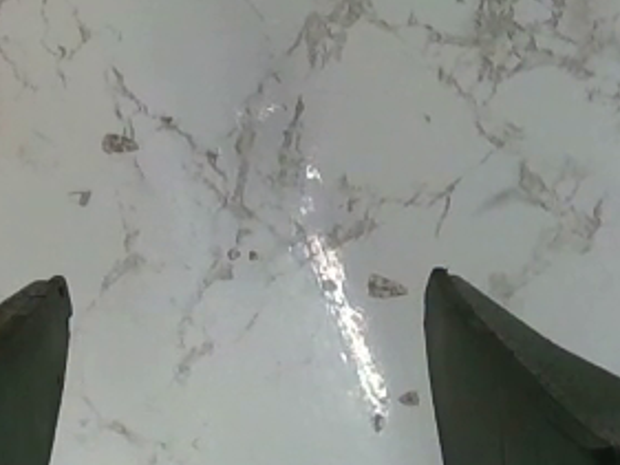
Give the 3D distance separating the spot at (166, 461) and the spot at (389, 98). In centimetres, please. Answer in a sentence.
I'd say 13.0 centimetres.
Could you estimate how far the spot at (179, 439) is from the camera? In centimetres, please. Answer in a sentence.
The camera is 26.5 centimetres from the spot at (179, 439).
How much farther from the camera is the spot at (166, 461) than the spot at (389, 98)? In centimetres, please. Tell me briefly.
About 3.5 centimetres further away.
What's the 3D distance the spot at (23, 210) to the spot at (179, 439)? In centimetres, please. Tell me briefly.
Around 8.4 centimetres, point to point.
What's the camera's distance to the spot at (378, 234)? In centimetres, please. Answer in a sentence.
It's about 24.2 centimetres away.
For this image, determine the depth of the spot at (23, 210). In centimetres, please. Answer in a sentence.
It's roughly 25.2 centimetres from the lens.
